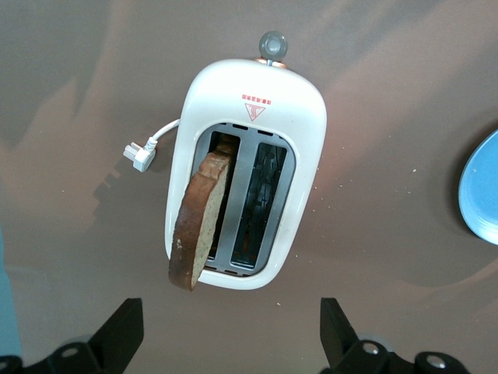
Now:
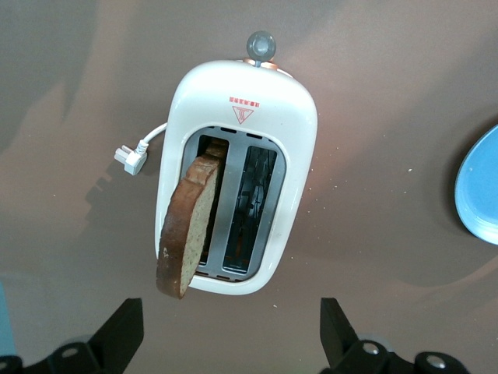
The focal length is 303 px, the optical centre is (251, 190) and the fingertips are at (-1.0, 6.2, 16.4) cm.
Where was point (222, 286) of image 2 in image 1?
[229, 280]
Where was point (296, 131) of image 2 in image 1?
[306, 128]
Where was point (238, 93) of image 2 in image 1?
[251, 91]
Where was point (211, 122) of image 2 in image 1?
[223, 119]
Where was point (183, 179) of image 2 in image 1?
[196, 173]
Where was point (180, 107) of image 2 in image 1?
[193, 103]
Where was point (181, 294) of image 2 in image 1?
[192, 286]
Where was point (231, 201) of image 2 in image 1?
[241, 196]
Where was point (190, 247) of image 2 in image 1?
[202, 239]
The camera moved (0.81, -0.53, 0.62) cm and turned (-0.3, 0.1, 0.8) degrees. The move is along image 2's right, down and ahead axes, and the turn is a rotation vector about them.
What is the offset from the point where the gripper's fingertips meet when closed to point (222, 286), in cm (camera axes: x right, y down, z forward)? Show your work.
Same point in image 1: (229, 280)
Lens distortion: small
Without the rotation = (229, 280) rotated by (0.3, -0.1, -0.8) degrees = (230, 279)
Parallax in x = 230 − 222 = 8 px, too small to triangulate
Estimated depth ≈ 30.3 cm
Right of the camera = (x − centre x) × depth / focal length = (222 − 251) × 30.3 / 303 = -2.9 cm
Down from the camera = (y − centre y) × depth / focal length = (286 − 190) × 30.3 / 303 = 9.6 cm
From the fingertips = (right, down, depth) − fingertips = (-2.9, 9.6, 30.3) − (-1.0, 6.2, 16.4) = (-1.9, 3.4, 13.9) cm
Would the fingertips close on that exact spot? no
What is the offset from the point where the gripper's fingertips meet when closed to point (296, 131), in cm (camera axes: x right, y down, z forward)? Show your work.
Same point in image 1: (306, 128)
Lens distortion: small
Without the rotation = (306, 128) rotated by (0.3, -0.1, -0.8) degrees = (305, 126)
Parallax in x = 305 − 296 = 9 px, too small to triangulate
Estimated depth ≈ 24.3 cm
Right of the camera = (x − centre x) × depth / focal length = (296 − 251) × 24.3 / 303 = 3.6 cm
Down from the camera = (y − centre y) × depth / focal length = (131 − 190) × 24.3 / 303 = -4.7 cm
From the fingertips = (right, down, depth) − fingertips = (3.6, -4.7, 24.3) − (-1.0, 6.2, 16.4) = (4.6, -10.9, 7.9) cm
Would the fingertips close on that exact spot? no
